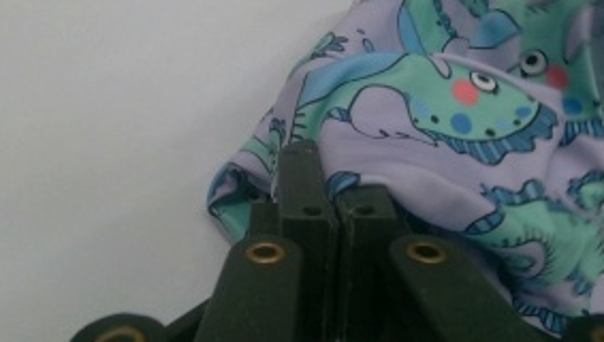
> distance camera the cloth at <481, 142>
10.7 centimeters, roughly.
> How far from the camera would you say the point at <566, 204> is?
Its depth is about 10.8 centimeters.
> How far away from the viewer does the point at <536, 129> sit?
The point at <536, 129> sits about 11.3 centimeters away.
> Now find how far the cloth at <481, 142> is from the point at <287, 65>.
They're about 13.0 centimeters apart.
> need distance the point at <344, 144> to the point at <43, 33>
Just about 18.3 centimeters.
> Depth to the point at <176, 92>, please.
The depth is 19.8 centimeters.
